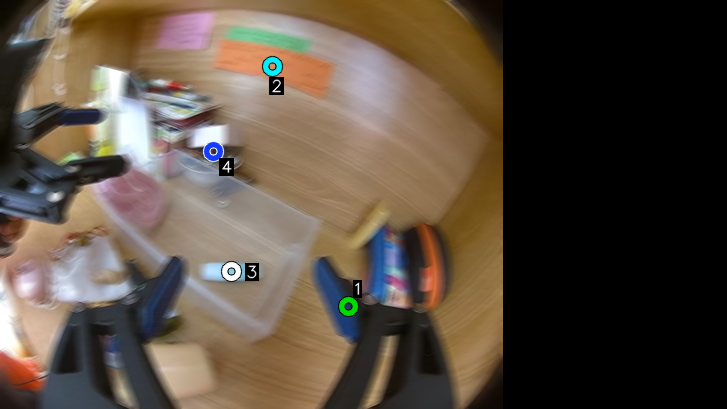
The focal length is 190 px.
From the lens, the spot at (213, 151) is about 32.5 centimeters away.
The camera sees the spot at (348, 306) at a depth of 6.5 centimeters.
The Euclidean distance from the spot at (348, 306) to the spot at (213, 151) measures 31.2 centimeters.
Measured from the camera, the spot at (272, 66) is 25.6 centimeters away.
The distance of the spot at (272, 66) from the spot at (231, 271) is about 32.0 centimeters.
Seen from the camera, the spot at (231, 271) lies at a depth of 23.1 centimeters.
